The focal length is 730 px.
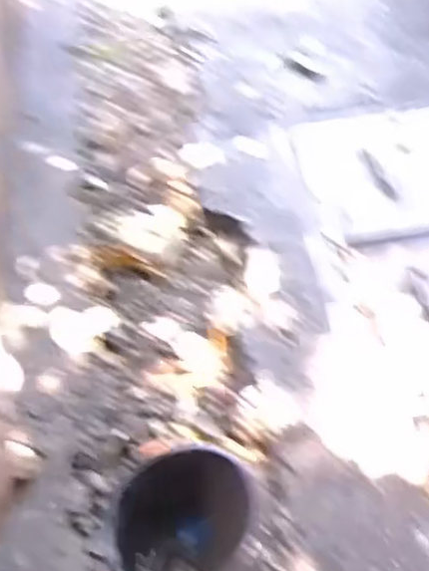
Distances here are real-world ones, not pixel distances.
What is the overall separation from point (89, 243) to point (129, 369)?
0.42 metres

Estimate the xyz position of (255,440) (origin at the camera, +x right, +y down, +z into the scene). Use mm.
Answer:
(89, 325, 1542)

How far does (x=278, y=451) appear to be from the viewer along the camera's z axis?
1.50 metres

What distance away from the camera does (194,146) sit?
7.113 feet

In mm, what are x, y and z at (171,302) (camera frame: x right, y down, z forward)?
(-104, 40, 1820)

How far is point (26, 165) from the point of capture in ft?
6.65

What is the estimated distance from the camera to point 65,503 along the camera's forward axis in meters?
1.46

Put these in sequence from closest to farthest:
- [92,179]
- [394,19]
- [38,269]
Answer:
1. [38,269]
2. [92,179]
3. [394,19]

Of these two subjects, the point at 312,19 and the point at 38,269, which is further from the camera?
the point at 312,19

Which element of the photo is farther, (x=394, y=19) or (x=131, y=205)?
(x=394, y=19)

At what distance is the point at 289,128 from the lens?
218.2 centimetres

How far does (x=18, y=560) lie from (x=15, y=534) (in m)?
0.05

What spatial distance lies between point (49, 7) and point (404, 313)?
1.70 meters

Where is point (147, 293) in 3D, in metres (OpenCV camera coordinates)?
(-0.164, 0.018, 1.838)

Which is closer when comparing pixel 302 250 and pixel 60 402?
pixel 60 402

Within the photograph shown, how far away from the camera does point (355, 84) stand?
2.24 meters

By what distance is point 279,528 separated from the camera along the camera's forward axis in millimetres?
1386

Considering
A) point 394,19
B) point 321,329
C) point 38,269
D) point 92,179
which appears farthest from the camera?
point 394,19

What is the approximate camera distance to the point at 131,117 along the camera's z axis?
2273mm

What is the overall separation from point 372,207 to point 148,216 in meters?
0.61

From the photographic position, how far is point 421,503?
1.39 metres

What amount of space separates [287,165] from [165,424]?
0.85 meters

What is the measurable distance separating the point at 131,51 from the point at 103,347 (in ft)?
3.95
